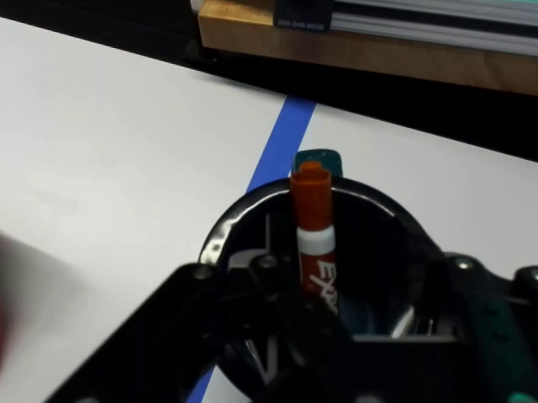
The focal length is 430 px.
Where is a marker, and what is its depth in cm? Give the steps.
Position in the image: (312, 178)
Edges: (297, 239), (334, 236)
Size in pixels = √((334 − 297)² + (239 − 236)²) = 37 px
Physical size ≈ 1.7 cm
Distance from the camera = focal length × physical size / size in pixels = 430 × 1.7 / 37 = 19.8 cm
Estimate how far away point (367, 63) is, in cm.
30.6
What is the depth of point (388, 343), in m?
0.10
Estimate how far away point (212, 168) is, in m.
0.31
